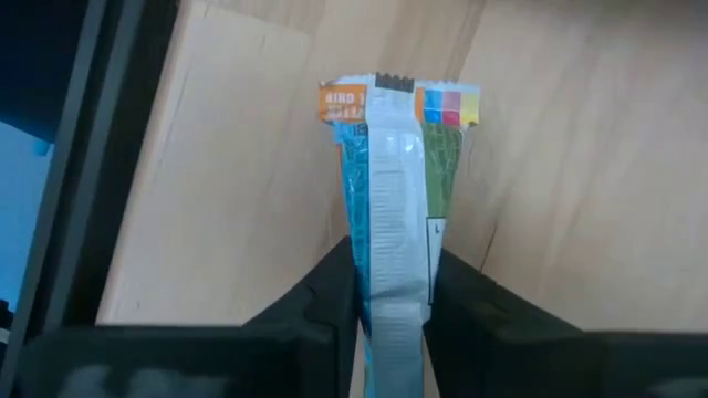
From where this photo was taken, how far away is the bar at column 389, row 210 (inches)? 3.2 in
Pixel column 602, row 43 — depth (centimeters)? 10.0 cm
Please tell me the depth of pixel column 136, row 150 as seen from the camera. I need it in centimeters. 12.0 cm
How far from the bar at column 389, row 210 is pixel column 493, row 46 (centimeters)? 6.1 cm
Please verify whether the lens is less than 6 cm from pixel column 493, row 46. No
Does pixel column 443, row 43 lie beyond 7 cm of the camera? Yes
